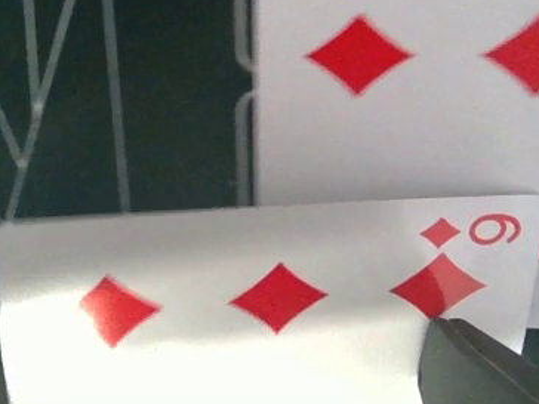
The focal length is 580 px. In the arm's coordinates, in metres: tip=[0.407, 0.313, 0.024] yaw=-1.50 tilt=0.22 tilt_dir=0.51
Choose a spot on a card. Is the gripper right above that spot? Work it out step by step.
Card: pixel (200, 354)
Spot straight below the gripper: (222, 349)
Error right in the picture: about -0.004 m
Error up in the picture: about 0.001 m
Picture right, in the arm's axes = (cos(yaw), sin(yaw)) = (cos(-1.50), sin(-1.50)) = (0.071, -0.997)
Picture up, in the arm's axes = (-sin(yaw), cos(yaw)) = (0.997, 0.071)
Move = error right * picture right + error up * picture up = -0.004 * (0.071, -0.997) + 0.001 * (0.997, 0.071) = (0.001, 0.004) m
Goal = tip + move = (0.407, 0.313) + (0.001, 0.004) = (0.408, 0.317) m
Length of the move = sqrt(0.001^2 + 0.004^2) = 0.004 m
Lined up (within 0.02 m)? 0.004 < 0.02, so yes
